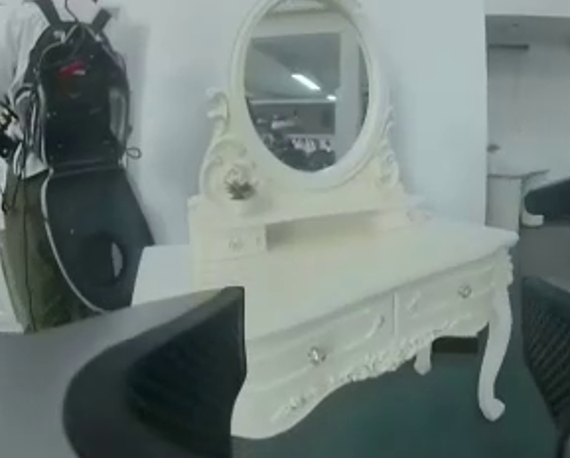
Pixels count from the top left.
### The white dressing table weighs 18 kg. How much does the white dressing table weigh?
The white dressing table weighs 18 kg.

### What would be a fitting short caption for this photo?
Ornate furniture in an office

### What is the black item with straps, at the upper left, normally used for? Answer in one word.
Carrying

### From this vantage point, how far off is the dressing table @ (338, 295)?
56.2 cm from the camera.

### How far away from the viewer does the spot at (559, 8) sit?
Approximately 136.6 cm.

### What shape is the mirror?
The mirror is oval.

